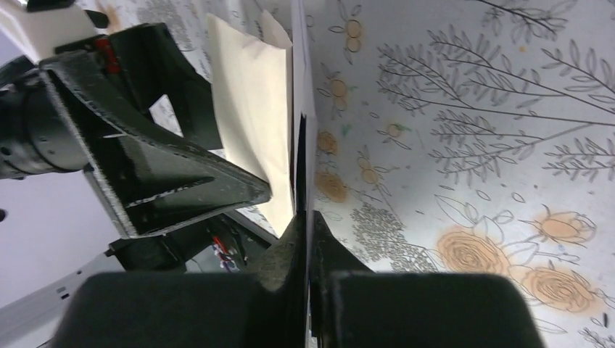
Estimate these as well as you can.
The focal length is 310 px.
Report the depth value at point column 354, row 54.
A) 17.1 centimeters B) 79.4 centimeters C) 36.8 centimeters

A

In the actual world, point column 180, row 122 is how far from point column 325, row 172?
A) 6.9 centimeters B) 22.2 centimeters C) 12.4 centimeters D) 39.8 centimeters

C

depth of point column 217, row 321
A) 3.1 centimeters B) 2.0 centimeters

A

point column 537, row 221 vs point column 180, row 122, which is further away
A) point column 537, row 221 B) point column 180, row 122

B

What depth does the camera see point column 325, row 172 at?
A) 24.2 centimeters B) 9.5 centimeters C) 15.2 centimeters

A

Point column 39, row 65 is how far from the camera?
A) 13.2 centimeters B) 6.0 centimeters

A

